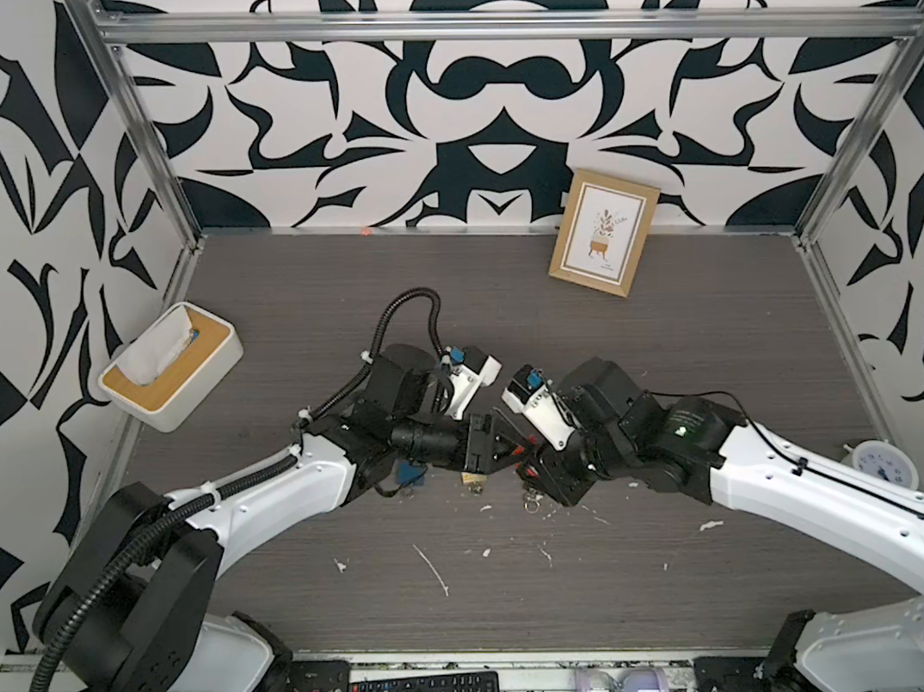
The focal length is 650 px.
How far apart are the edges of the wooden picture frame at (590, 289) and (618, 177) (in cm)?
20.1
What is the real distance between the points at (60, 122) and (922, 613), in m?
1.121
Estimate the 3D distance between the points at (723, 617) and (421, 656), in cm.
38.0
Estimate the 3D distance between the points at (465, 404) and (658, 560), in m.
0.352
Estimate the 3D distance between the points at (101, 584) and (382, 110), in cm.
85.6
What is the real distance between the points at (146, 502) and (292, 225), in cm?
87.8
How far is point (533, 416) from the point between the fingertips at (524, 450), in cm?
10.0
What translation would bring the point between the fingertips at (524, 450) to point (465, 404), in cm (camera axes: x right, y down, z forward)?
-7.1, -6.4, -4.7
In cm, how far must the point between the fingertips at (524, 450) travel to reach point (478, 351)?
13.5
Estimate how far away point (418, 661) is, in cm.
78.3
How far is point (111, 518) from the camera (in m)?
0.456
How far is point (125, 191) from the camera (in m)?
1.064
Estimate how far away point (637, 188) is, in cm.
109.7
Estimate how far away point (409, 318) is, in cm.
67.3
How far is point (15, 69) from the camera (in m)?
0.816
